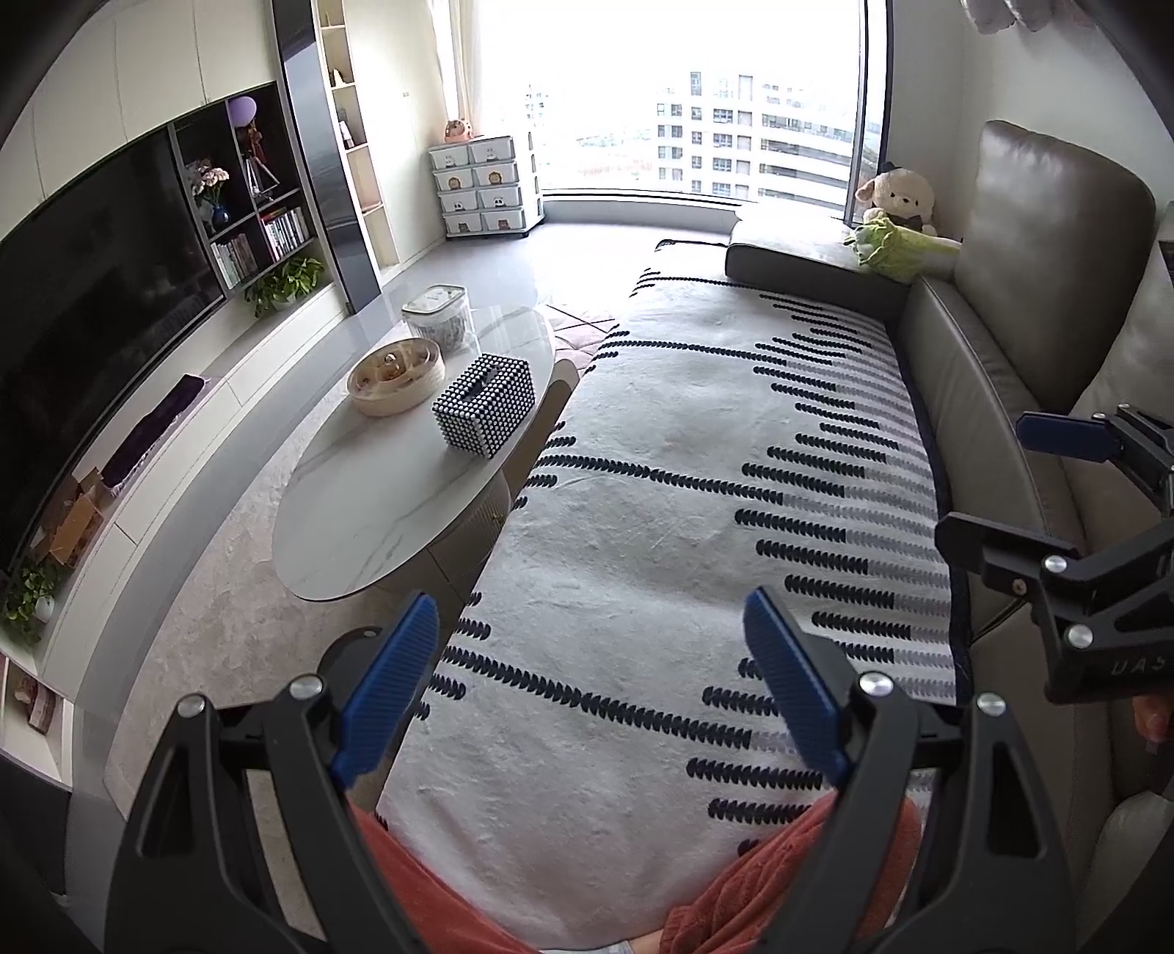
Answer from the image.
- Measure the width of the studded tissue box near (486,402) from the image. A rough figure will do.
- about 22 centimetres
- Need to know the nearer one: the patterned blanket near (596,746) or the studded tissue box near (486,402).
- the patterned blanket
